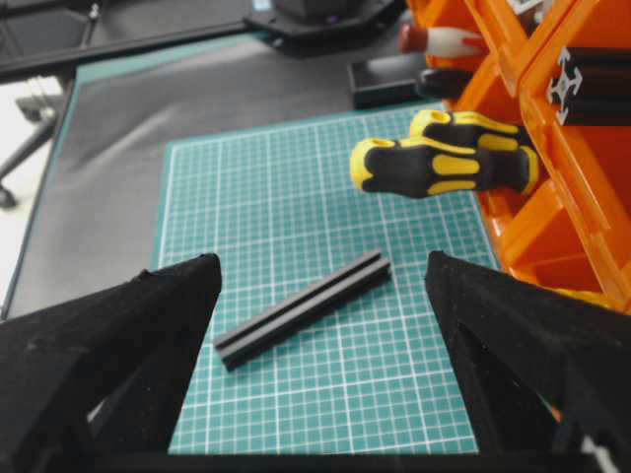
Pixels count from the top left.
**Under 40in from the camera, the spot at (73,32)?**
Yes

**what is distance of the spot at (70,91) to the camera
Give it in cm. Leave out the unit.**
74.6

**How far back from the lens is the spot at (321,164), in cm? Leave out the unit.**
60.7

